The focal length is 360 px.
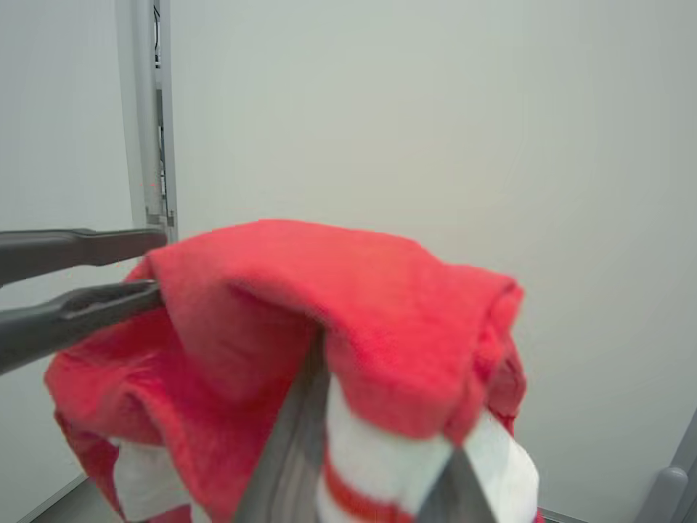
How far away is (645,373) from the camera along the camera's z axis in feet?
1.686

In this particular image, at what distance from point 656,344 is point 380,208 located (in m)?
0.455

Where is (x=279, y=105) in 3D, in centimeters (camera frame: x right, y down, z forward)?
(-11.5, -26.1, 59.4)

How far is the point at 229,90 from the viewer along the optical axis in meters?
0.616

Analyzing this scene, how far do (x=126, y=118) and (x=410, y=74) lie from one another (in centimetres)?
45.4

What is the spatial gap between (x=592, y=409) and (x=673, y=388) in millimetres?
114

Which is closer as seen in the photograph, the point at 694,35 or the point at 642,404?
the point at 694,35

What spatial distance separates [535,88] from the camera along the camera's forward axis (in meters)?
0.470

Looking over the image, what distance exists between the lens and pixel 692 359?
48.9 centimetres

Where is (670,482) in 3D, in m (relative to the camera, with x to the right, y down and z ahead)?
(0.499, 0.343, 0.521)

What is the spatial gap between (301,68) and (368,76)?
4.42 inches

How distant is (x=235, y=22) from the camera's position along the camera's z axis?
575 millimetres

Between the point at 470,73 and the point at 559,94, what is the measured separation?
12.1cm

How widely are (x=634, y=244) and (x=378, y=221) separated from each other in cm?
36.8

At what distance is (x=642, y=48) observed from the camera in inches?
16.50

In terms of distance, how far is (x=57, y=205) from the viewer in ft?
1.650

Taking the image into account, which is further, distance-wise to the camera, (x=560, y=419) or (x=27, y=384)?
(x=560, y=419)

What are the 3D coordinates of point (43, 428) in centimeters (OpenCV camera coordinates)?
(-47.3, 25.9, 53.6)

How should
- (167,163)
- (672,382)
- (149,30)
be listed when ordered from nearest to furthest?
(672,382), (149,30), (167,163)

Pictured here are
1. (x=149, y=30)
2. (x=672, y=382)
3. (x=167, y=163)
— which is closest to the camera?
(x=672, y=382)

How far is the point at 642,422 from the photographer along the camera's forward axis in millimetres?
530

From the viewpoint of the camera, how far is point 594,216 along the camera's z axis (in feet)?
1.608

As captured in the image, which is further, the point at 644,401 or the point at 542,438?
the point at 542,438
